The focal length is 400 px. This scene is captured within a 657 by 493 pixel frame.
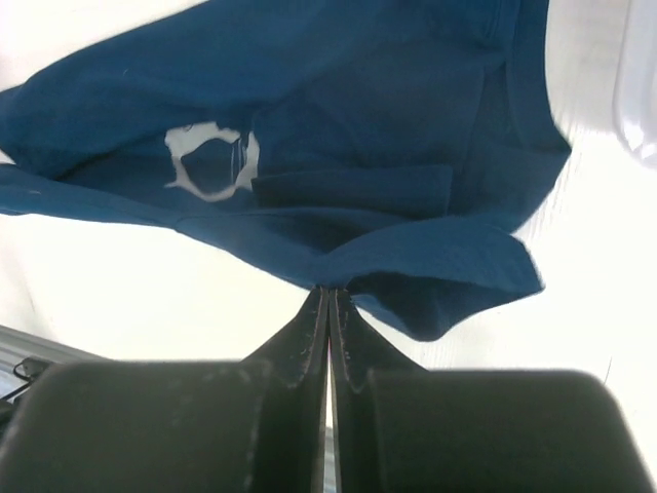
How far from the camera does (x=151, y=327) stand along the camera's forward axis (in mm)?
532

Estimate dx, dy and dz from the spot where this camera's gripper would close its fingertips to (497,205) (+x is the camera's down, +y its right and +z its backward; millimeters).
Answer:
(-57, 144, -165)

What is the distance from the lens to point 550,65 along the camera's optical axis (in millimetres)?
286

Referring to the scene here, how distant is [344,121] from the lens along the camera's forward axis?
0.35 meters

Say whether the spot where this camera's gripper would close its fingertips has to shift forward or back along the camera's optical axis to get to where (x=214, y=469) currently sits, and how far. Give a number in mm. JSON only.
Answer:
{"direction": "back", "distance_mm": 121}

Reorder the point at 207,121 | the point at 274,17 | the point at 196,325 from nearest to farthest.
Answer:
the point at 274,17 < the point at 207,121 < the point at 196,325

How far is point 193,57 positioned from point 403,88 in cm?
21.9

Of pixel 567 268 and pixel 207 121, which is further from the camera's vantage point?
pixel 207 121

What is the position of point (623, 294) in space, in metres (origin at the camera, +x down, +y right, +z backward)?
(0.035, 0.252, -0.313)

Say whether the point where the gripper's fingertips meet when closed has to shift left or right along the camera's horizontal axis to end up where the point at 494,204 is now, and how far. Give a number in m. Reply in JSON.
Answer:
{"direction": "right", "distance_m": 0.142}

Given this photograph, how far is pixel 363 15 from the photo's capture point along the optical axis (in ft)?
1.01

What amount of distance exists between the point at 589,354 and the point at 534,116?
0.709 feet

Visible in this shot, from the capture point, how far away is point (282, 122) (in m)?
0.38

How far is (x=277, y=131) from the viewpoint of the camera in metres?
0.38

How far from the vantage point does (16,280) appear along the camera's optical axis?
61.5cm

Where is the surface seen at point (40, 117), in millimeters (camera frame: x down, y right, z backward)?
(-163, -344, -450)

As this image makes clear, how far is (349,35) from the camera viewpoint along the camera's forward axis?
32.3 centimetres

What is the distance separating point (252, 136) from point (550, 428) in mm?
406

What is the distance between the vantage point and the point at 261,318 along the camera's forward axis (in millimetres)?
457

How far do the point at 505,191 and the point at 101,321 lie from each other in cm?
57.2

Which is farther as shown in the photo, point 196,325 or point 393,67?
point 196,325

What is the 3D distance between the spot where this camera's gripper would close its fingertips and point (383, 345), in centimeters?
6.8

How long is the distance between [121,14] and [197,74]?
125mm

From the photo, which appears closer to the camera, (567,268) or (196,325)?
(567,268)

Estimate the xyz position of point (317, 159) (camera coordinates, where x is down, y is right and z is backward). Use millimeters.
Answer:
(-89, -8, -364)

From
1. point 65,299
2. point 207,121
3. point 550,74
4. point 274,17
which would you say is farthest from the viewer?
point 65,299

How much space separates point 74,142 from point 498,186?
482 mm
